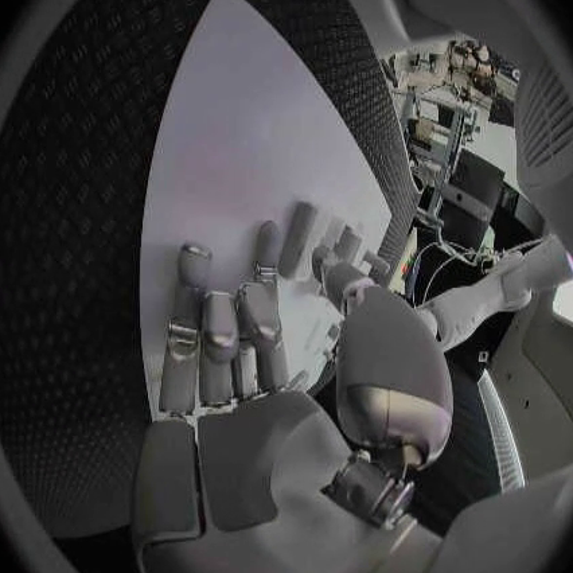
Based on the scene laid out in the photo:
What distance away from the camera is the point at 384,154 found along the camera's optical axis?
0.209m

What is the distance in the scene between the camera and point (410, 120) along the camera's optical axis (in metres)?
0.792

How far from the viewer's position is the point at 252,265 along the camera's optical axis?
0.433 feet

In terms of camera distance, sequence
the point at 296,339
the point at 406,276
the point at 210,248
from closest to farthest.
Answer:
the point at 210,248 → the point at 296,339 → the point at 406,276

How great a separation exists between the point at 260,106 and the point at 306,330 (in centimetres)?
21.7

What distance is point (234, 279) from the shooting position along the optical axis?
0.411ft

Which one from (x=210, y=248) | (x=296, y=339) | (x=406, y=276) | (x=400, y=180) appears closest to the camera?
(x=210, y=248)

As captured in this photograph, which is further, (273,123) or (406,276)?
(406,276)

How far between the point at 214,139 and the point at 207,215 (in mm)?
34

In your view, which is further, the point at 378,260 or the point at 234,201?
the point at 378,260

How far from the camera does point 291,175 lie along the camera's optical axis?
0.121 meters

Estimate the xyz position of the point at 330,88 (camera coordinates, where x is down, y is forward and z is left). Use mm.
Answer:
(-126, 107, -34)

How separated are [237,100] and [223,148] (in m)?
0.023

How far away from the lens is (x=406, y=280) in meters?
1.261

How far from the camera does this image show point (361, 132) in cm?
15.5

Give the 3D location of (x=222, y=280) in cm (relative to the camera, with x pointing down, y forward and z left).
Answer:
(-0.3, 11.9, 4.3)

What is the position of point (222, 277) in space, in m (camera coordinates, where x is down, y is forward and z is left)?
(-0.005, 0.118, 0.043)

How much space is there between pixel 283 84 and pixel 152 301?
13.1cm

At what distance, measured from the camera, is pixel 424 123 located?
0.789m

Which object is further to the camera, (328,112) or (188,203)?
(328,112)

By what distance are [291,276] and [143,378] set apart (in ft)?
0.442

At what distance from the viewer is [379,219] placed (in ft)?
0.924

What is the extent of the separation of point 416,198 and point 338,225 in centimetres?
49.6
